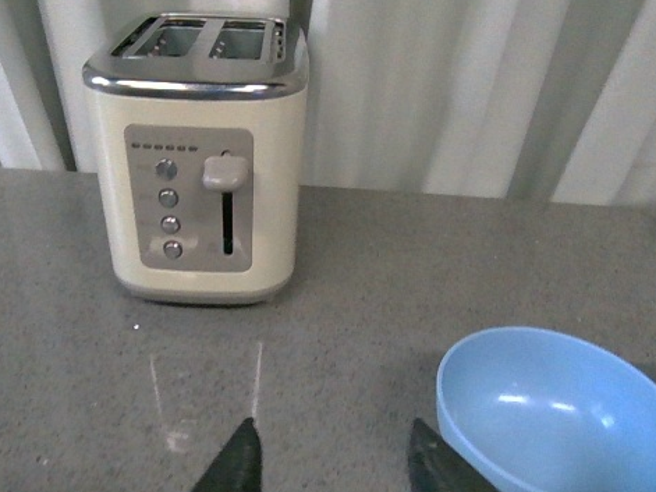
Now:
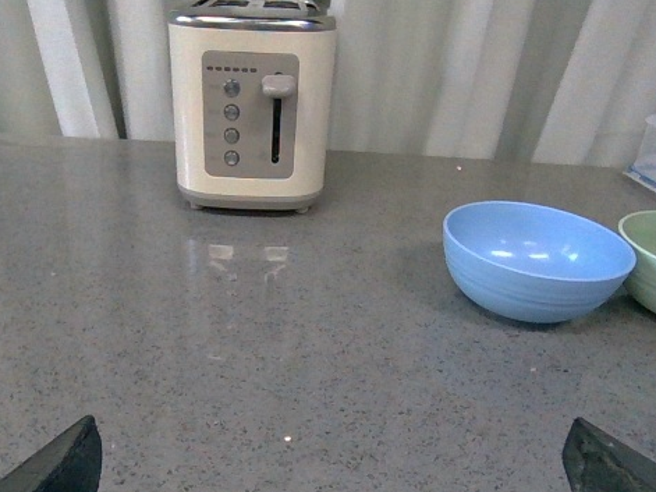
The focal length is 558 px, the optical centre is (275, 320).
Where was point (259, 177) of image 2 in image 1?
[209, 271]
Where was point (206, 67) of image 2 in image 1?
[131, 145]
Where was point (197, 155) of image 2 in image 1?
[130, 244]
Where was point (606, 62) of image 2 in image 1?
[649, 90]
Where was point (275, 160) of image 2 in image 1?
[227, 252]
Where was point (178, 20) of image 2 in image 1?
[94, 82]
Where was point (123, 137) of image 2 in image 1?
[70, 168]
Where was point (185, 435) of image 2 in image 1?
out of view
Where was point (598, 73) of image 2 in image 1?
[637, 103]
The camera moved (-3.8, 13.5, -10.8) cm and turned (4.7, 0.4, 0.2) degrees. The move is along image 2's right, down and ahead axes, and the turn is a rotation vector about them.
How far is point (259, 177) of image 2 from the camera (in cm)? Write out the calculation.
In image 1: (209, 271)
Lens distortion: small
Corrected for the turn = (209, 271) rotated by (-4.7, -0.4, -0.2) degrees = (205, 317)
Shift in y = 317 - 177 = 140 px
Pixels from centre = 317 - 320 = -3 px
Depth = (focal length * move down - pixels from centre * move ahead) / shift = (558 * 13.5 - (-3) * (-10.8)) / 140 = (7533 - 32.4) / 140 = 7500.6 / 140 = 53.6 cm
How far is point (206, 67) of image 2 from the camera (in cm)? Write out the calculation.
In image 1: (131, 145)
Lens distortion: small
Corrected for the turn = (131, 145) rotated by (-4.7, -0.4, -0.2) degrees = (130, 194)
Shift in y = 194 - 67 = 127 px
Pixels from centre = 194 - 320 = -126 px
Depth = (focal length * move down - pixels from centre * move ahead) / shift = (558 * 13.5 - (-126) * (-10.8)) / 127 = (7533 - 1360.8) / 127 = 6172.2 / 127 = 48.6 cm
